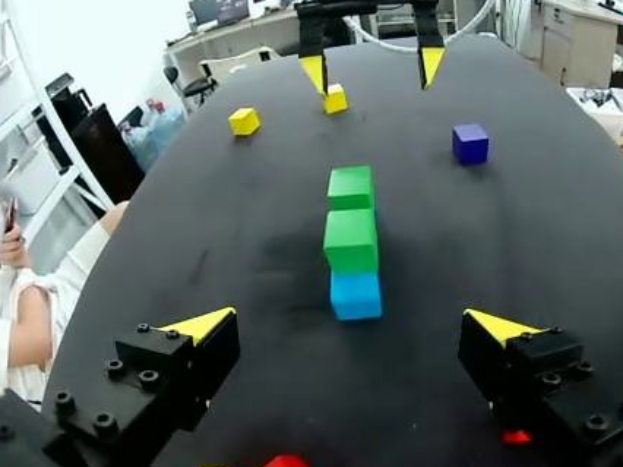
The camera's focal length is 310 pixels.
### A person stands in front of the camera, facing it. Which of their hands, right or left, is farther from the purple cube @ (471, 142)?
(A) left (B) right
B

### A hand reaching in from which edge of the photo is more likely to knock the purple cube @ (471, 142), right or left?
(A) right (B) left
A

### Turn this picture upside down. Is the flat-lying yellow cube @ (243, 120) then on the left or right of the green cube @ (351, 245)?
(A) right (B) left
A

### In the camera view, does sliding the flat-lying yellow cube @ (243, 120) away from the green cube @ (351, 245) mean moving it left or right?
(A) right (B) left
B

